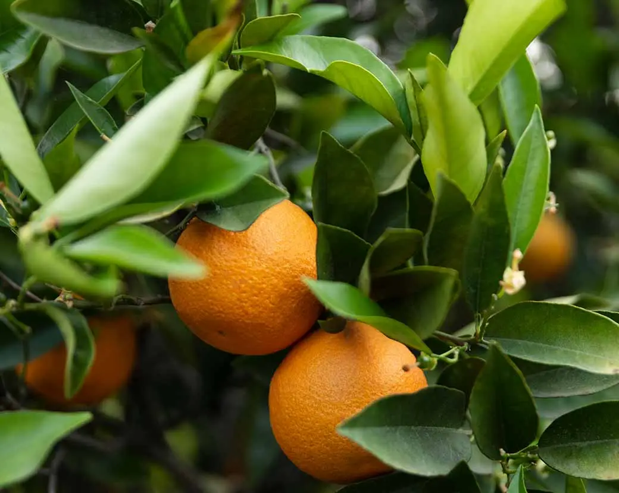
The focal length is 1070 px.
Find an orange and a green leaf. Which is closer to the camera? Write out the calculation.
Orange: pixel (337, 398), depth ≈ 50.7 cm
Green leaf: pixel (132, 150), depth ≈ 40.2 cm
Depths: 40.2 < 50.7
Closer to the camera: green leaf
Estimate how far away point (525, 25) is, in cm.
51.5
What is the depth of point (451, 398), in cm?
51.6
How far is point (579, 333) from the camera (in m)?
0.51
